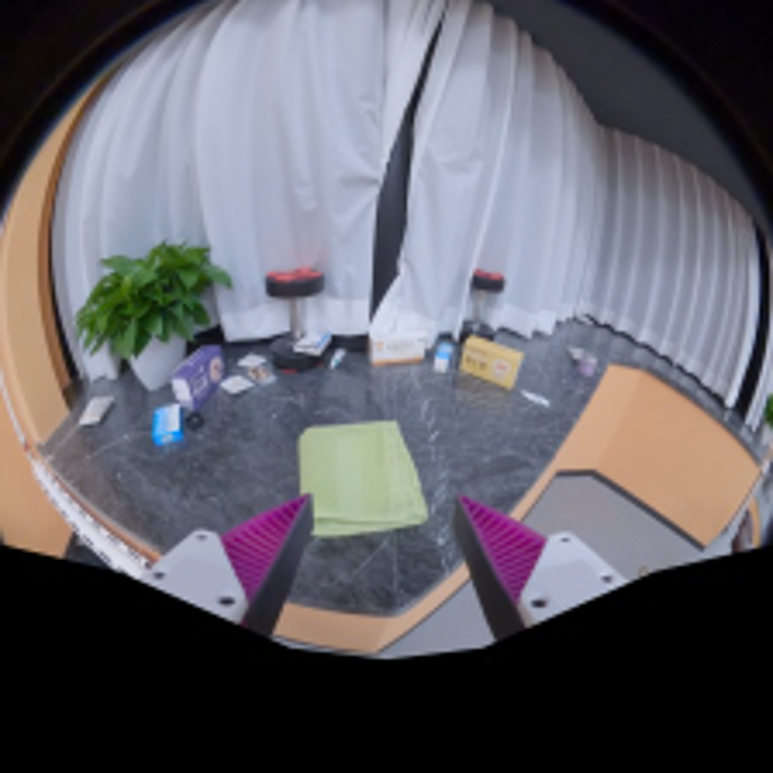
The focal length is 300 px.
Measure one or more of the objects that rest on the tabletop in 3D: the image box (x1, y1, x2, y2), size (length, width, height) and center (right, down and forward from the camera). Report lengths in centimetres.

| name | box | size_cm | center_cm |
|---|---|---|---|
| green cloth | [300, 421, 428, 535] | [20.0, 19.6, 4.5] | [-5.0, 15.7, 49.9] |

